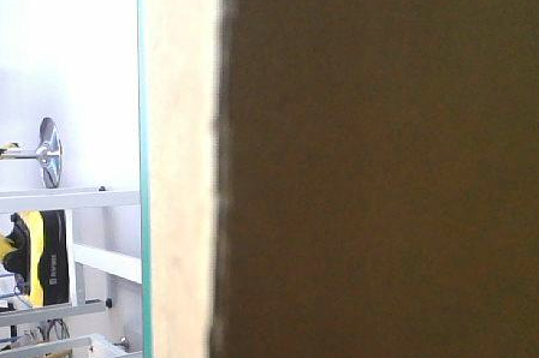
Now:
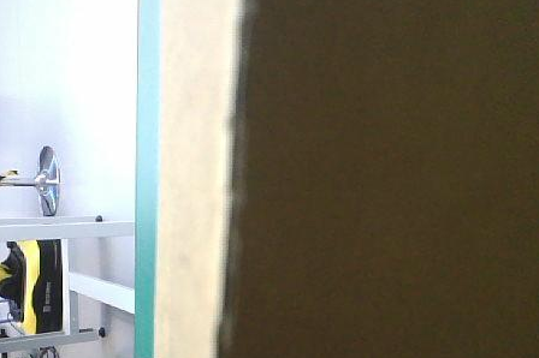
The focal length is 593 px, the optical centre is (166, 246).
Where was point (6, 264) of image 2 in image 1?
[11, 238]
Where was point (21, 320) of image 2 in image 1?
[27, 293]
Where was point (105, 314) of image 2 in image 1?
[111, 284]
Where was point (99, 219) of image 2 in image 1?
[102, 189]
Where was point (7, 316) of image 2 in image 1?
[14, 290]
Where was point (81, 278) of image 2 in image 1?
[86, 249]
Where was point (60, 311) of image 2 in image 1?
[67, 283]
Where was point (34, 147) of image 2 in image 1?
[34, 119]
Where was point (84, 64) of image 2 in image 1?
[82, 31]
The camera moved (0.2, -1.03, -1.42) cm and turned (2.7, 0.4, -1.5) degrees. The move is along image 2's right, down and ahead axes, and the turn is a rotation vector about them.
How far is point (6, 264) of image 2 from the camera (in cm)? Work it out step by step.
Same point in image 1: (11, 238)
Lens distortion: small
Without the rotation = (11, 238) rotated by (-2.7, -0.4, 1.5) degrees = (6, 262)
Parallax in y = 262 − 264 = -2 px, too small to triangulate
Estimated depth ≈ 292.4 cm
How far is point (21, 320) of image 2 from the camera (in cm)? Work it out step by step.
Same point in image 1: (27, 293)
Lens distortion: small
Without the rotation = (27, 293) rotated by (-2.7, -0.4, 1.5) degrees = (20, 318)
Parallax in y = 318 − 320 = -2 px, too small to triangulate
Estimated depth ≈ 279.2 cm
